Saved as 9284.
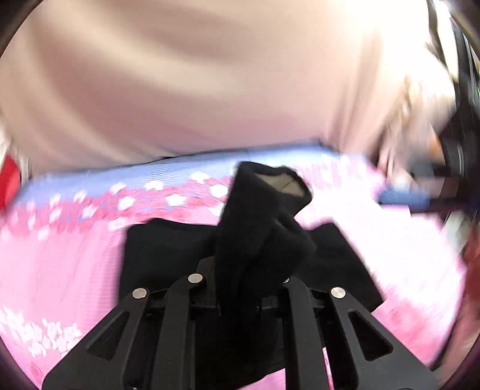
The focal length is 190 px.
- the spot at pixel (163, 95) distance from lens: 270 mm
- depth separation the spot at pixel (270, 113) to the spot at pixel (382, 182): 129 mm
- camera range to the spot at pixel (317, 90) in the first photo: 353 mm
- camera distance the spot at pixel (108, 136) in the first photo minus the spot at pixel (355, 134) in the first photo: -186 mm
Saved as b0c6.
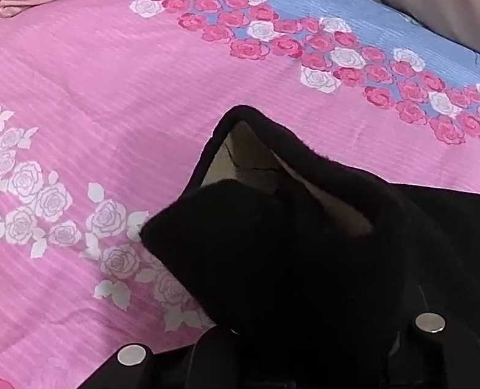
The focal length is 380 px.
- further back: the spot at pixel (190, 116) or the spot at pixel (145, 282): the spot at pixel (190, 116)
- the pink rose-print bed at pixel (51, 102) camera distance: 253 mm
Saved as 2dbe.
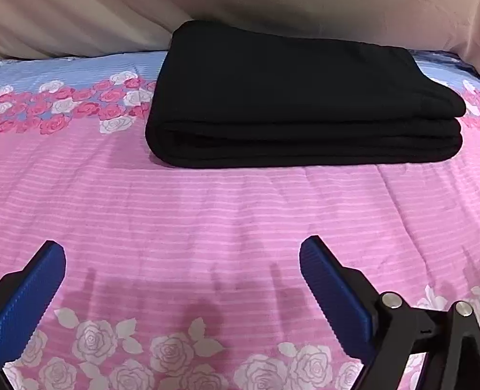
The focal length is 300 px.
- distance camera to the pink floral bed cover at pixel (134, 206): 184 mm
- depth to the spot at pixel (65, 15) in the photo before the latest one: 320 mm
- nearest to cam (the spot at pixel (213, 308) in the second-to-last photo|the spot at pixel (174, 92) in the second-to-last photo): the spot at pixel (213, 308) in the second-to-last photo
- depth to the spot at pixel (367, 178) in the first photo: 496 mm
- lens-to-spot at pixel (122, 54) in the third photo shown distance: 379 mm
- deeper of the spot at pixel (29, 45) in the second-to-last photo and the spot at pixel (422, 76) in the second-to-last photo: the spot at pixel (422, 76) in the second-to-last photo
